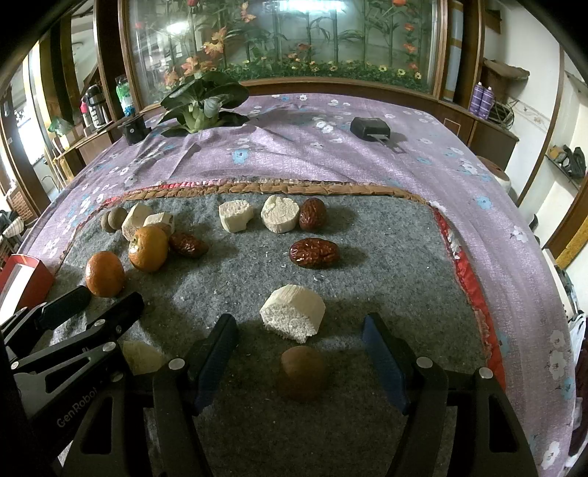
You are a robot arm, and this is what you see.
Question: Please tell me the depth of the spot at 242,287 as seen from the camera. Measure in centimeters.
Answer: 14

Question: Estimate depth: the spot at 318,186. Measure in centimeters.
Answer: 18

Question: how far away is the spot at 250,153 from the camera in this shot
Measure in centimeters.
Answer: 23

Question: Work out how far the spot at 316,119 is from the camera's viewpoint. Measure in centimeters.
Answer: 34

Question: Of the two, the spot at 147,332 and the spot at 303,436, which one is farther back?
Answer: spot at 147,332

